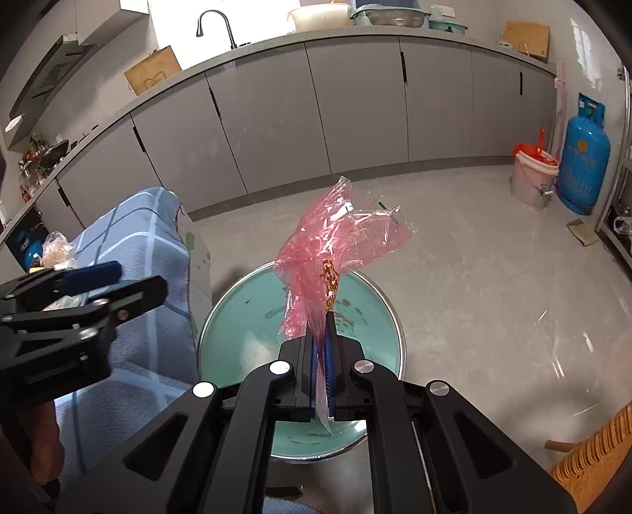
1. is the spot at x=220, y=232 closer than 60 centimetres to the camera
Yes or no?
no
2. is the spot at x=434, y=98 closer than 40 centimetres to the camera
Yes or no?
no
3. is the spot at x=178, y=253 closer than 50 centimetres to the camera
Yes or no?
yes
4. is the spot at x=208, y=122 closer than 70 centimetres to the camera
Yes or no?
no
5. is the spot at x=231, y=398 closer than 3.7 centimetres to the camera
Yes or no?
no
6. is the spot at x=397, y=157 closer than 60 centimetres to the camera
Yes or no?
no
